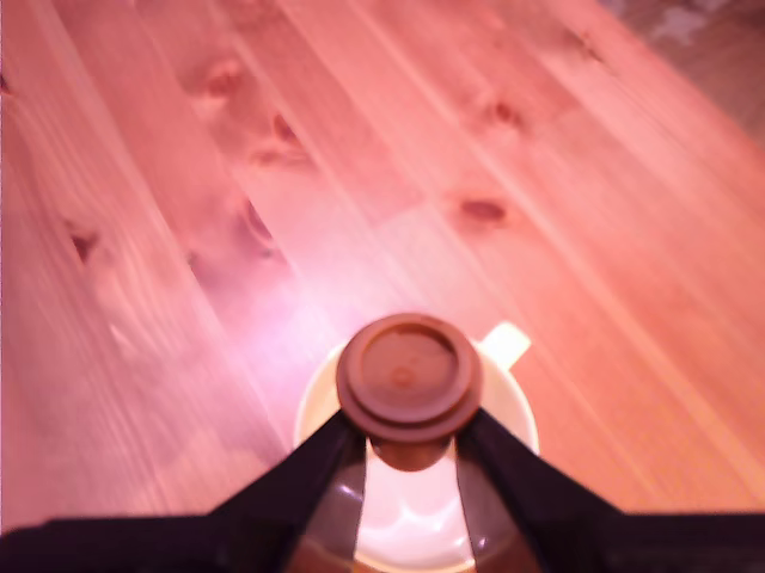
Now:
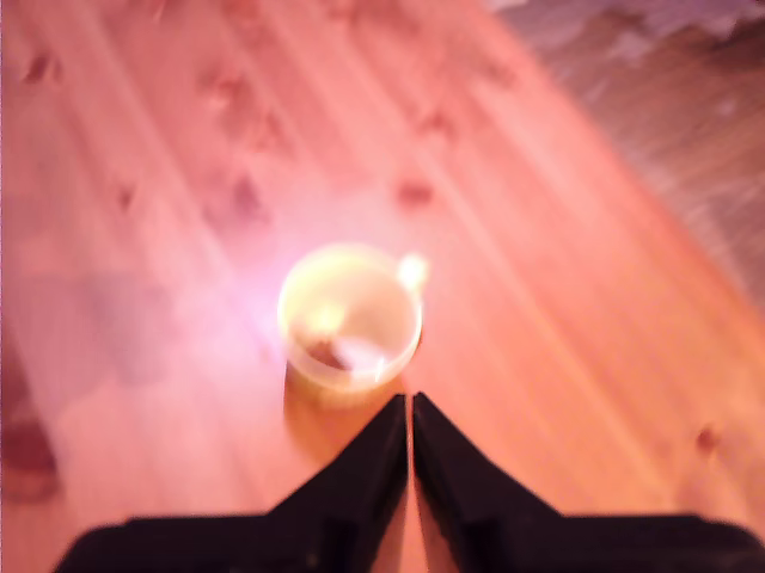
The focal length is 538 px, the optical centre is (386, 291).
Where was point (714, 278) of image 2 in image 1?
out of view
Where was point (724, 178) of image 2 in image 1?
out of view
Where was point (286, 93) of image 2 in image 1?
[299, 85]
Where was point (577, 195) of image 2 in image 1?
[707, 195]
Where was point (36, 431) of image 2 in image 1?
out of view
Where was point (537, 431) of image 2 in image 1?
hidden
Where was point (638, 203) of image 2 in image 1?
out of view
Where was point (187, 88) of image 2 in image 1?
[169, 88]
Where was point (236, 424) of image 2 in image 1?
hidden
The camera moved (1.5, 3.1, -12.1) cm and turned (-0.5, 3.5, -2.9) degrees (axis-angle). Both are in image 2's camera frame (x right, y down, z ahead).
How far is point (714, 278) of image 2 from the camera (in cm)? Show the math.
Match in image 1: out of view, so can't triangulate
Estimated depth ≈ 45.3 cm
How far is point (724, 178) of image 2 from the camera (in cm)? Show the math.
Match in image 1: out of view, so can't triangulate
Estimated depth ≈ 157.0 cm
